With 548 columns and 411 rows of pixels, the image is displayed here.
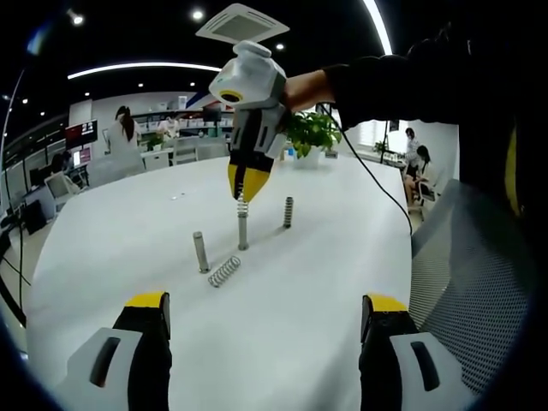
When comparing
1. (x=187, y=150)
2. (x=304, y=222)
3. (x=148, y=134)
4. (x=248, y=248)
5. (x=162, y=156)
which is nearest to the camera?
(x=248, y=248)

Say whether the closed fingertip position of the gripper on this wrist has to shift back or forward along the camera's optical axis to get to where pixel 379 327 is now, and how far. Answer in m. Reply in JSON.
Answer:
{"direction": "back", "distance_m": 0.054}

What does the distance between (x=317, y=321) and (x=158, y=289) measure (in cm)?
19.2

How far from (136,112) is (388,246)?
19.680ft

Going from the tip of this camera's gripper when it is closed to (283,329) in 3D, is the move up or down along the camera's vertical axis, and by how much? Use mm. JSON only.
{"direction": "down", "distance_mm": 58}

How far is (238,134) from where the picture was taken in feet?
0.766

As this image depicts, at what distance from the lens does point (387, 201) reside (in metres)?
0.517

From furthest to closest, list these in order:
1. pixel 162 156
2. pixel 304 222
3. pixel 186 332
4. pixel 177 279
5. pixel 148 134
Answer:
pixel 148 134 → pixel 162 156 → pixel 304 222 → pixel 177 279 → pixel 186 332

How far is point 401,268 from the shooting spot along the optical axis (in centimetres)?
22.8

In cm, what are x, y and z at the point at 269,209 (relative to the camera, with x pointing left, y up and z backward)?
(0.1, 0.8, -42.6)

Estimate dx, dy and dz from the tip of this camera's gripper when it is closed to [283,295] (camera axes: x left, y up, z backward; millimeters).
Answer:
(-13, -39, -81)

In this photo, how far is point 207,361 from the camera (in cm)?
11.3

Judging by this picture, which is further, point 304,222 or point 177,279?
point 304,222

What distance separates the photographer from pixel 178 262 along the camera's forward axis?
0.236m

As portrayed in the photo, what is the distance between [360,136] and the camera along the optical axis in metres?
4.043

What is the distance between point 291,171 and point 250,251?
0.635 meters

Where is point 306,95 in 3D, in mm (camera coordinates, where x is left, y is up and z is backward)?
(-50, 156, -202)

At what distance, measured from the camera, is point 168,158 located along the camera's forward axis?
2502 mm

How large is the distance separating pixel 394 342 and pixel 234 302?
0.561ft

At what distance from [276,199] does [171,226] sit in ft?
0.899

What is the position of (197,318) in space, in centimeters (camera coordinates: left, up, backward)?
(7.7, -11.2, -15.8)

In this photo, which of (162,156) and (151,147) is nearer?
(162,156)

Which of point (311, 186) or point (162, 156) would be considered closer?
point (311, 186)

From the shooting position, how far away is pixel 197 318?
15.7cm

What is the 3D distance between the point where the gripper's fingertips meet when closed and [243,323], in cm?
7.6

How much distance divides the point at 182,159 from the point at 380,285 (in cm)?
309.7

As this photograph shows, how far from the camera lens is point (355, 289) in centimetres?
19.9
